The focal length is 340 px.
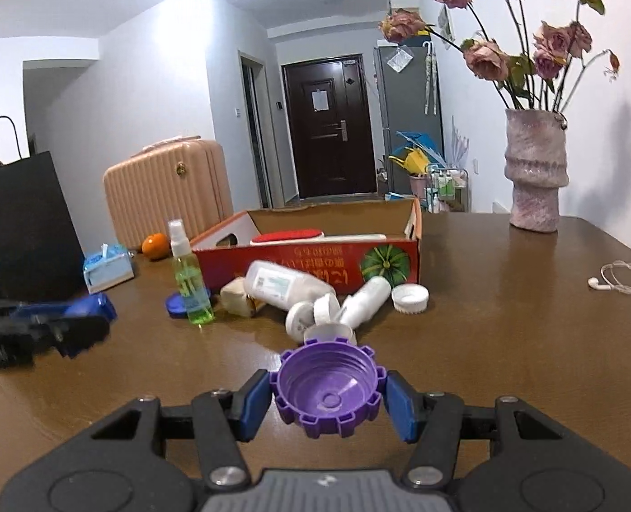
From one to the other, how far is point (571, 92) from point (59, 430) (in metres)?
1.11

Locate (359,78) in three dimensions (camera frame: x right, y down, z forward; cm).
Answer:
(59.5, -256.8, 431.1)

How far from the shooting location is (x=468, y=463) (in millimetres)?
166

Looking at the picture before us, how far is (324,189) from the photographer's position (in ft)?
16.44

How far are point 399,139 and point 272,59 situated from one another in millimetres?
2634

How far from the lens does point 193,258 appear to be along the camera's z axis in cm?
37.1

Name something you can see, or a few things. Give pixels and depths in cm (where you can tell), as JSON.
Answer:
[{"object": "purple ridged lid", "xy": [327, 388], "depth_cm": 13.3}, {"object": "brown table", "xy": [508, 316], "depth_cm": 31.3}, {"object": "tissue box", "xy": [108, 268], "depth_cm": 56.6}, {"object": "black paper bag", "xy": [16, 225]}, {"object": "pink suitcase", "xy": [169, 185], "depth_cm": 69.2}, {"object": "red cardboard box", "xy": [318, 257], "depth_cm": 39.6}]

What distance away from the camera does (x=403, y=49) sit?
259.9 centimetres

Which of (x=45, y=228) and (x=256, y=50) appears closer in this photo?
(x=45, y=228)

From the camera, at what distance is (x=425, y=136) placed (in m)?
2.53

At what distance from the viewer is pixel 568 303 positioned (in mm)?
311

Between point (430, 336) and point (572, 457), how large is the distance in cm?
26.8

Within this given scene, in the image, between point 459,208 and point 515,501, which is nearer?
point 515,501

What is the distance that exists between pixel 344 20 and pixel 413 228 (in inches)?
183.56

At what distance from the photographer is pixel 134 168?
68.7 cm

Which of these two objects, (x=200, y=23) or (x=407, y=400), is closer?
(x=407, y=400)

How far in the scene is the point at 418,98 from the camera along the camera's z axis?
274.6 cm

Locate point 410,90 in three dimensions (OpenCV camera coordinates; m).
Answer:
(0.842, -1.540, 2.737)
